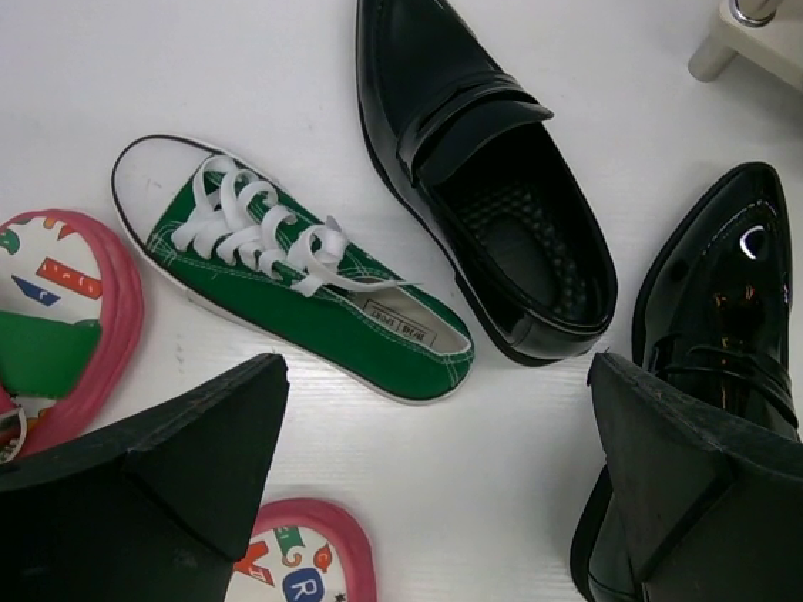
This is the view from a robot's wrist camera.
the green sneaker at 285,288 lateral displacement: left by 4 in
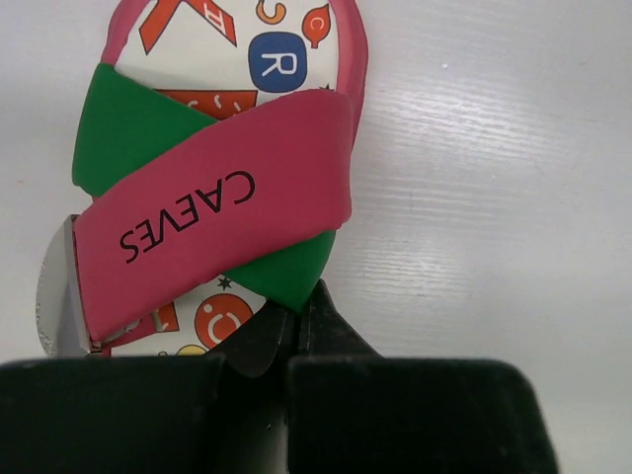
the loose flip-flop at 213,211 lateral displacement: left by 1 in
